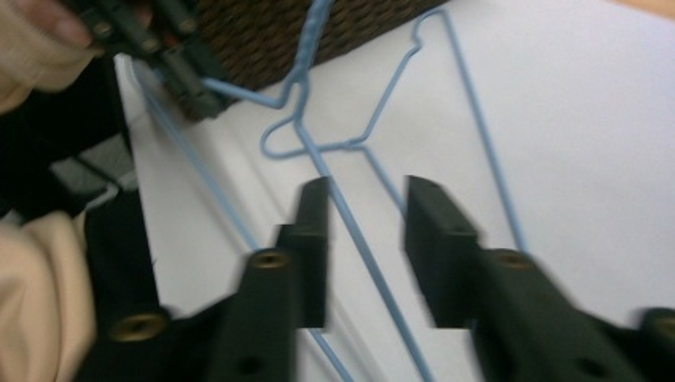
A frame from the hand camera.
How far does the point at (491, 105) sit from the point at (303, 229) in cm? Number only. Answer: 27.6
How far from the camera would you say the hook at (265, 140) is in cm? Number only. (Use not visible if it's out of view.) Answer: 33.1
